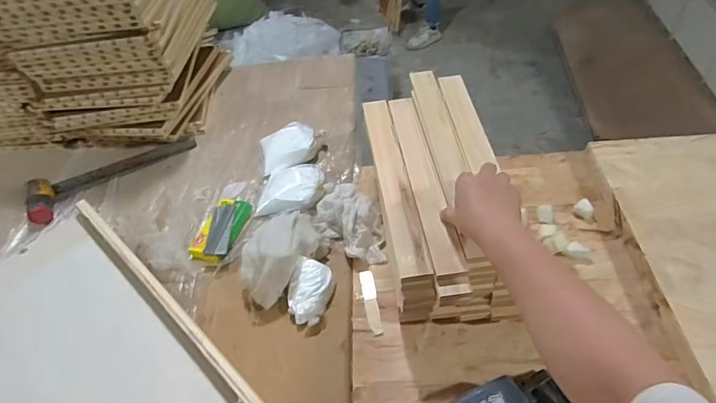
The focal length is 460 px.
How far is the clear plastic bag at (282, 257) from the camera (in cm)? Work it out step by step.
Edge pixels: (243, 287), (313, 221)
Real size ≈ 15.3 cm
Apparent size = √((313 - 243)² + (287 - 221)²) = 96 px
Distance from the camera = focal length × real size / apparent size = 460 × 15.3 / 96 = 73.3 cm
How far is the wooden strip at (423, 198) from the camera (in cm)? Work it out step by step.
Edge pixels: (401, 100), (451, 275)
Real size ≈ 27.0 cm
Apparent size = √((451 - 401)² + (275 - 100)²) = 182 px
Distance from the camera = focal length × real size / apparent size = 460 × 27.0 / 182 = 68.2 cm
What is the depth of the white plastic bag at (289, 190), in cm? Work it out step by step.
Edge pixels: (257, 202), (323, 192)
Real size ≈ 12.2 cm
Apparent size = √((323 - 257)² + (202 - 192)²) = 67 px
Distance from the camera = focal length × real size / apparent size = 460 × 12.2 / 67 = 83.8 cm
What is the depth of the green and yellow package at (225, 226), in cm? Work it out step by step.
Edge pixels: (238, 199), (202, 261)
Real size ≈ 12.4 cm
Apparent size = √((238 - 202)² + (261 - 199)²) = 72 px
Distance from the camera = focal length × real size / apparent size = 460 × 12.4 / 72 = 79.2 cm
